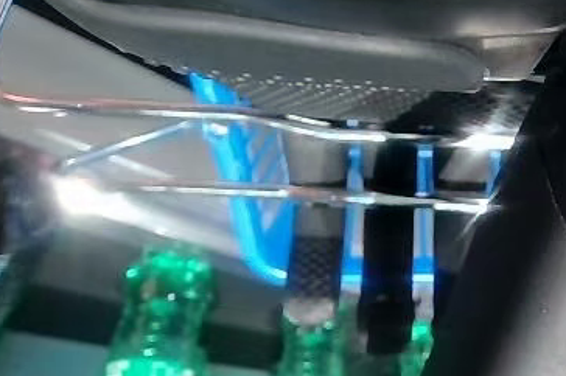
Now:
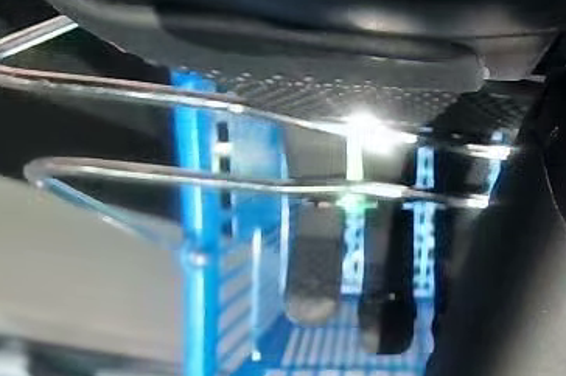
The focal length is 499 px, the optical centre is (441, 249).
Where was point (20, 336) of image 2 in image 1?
out of view
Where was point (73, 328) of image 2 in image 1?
out of view
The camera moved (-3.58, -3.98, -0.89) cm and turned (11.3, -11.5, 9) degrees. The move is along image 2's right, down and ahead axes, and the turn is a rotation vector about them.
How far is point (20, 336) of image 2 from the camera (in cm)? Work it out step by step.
Same point in image 1: out of view, so can't triangulate
Estimated depth ≈ 32.7 cm
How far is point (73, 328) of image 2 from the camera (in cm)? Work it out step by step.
Same point in image 1: out of view, so can't triangulate
Estimated depth ≈ 33.9 cm
